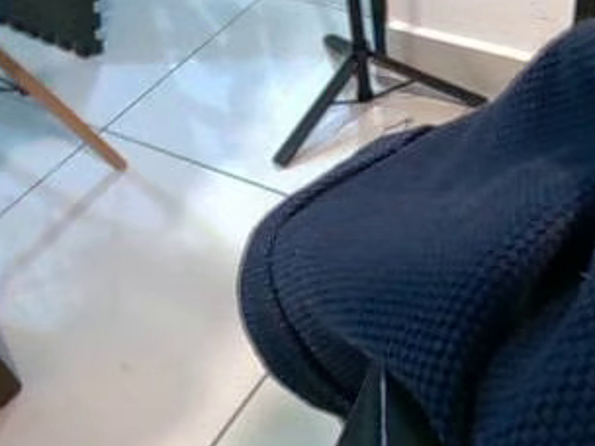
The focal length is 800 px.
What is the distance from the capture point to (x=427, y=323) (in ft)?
0.26

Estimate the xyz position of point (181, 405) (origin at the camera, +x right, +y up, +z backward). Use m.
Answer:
(-0.141, -0.226, -0.998)

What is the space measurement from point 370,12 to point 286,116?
228 millimetres

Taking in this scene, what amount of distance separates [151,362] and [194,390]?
7.5 cm

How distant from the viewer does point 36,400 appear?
3.395ft

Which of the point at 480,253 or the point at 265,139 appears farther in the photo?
the point at 265,139

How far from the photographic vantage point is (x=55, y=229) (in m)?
1.24

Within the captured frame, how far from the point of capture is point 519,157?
3.43 inches

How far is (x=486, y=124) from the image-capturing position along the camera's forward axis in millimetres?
96

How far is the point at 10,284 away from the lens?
1172mm

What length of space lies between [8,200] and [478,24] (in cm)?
79.2

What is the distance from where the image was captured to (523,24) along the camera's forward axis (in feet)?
3.98

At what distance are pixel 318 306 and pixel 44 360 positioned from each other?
1045 millimetres

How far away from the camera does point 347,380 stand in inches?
4.11

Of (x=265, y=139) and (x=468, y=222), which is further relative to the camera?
(x=265, y=139)

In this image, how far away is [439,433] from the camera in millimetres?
76

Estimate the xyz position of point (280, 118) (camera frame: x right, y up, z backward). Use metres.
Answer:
(-0.026, 0.175, -1.343)

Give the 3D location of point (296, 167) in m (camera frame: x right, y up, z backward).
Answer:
(0.000, 0.087, -1.261)

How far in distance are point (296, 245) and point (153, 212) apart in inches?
44.99

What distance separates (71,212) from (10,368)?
11.92 inches
